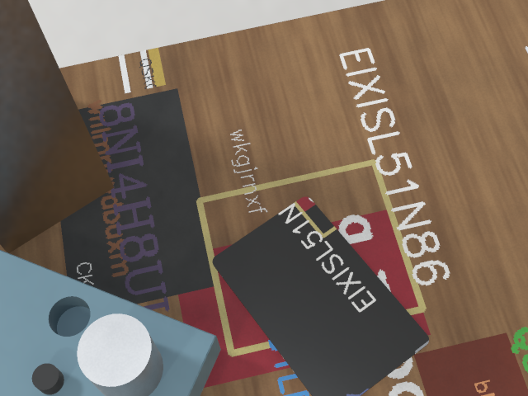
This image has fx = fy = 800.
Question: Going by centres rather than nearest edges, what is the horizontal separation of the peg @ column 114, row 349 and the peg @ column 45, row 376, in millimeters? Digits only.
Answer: 31

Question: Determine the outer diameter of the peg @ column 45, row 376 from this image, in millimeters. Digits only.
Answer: 10

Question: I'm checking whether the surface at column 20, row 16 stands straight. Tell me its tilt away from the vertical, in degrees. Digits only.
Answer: 0

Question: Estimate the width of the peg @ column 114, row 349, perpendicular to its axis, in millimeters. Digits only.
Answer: 27

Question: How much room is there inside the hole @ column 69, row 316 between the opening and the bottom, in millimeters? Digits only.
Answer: 12

